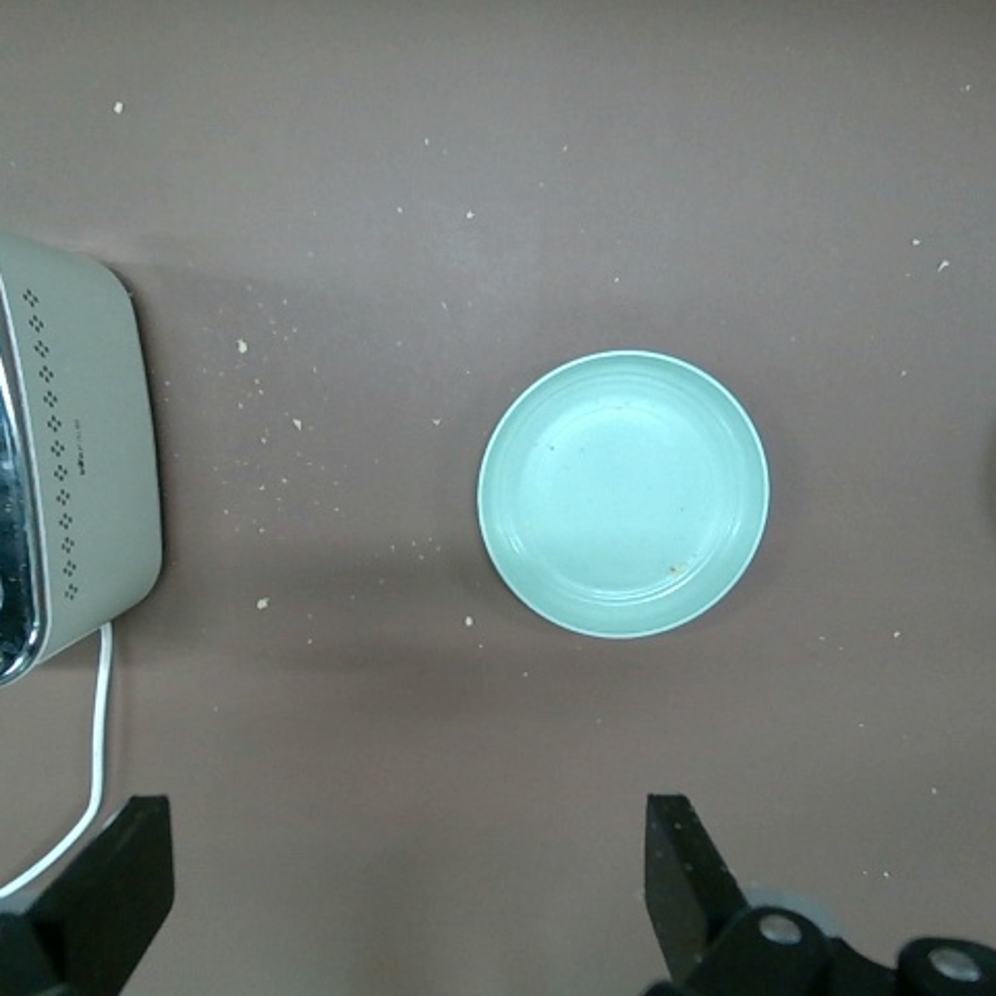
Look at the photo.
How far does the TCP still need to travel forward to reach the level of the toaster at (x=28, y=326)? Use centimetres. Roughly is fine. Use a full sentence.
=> The forward offset of the toaster at (x=28, y=326) from the gripper's fingertips along the gripper's axis is 26 cm.
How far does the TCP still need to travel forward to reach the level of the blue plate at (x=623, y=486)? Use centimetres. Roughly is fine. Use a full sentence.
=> The forward offset of the blue plate at (x=623, y=486) from the gripper's fingertips along the gripper's axis is 40 cm.
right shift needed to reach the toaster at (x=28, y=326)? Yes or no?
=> No
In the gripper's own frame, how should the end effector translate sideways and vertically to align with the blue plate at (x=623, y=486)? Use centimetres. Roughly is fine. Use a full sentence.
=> The alignment correction needed for the blue plate at (x=623, y=486) in the gripper frame is 12 cm to the right and 4 cm up.
